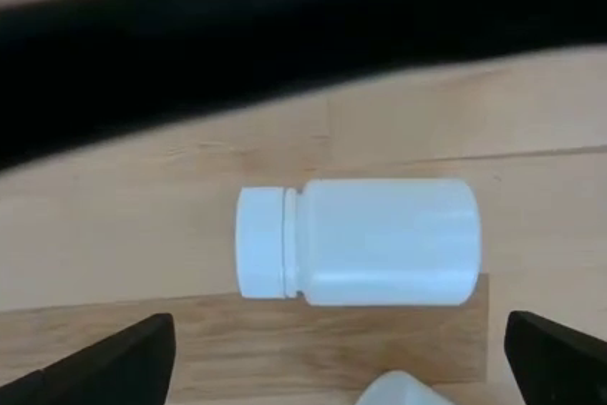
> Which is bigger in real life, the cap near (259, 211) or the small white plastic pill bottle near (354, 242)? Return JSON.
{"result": "small white plastic pill bottle"}
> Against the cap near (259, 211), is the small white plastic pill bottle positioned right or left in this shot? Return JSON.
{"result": "right"}
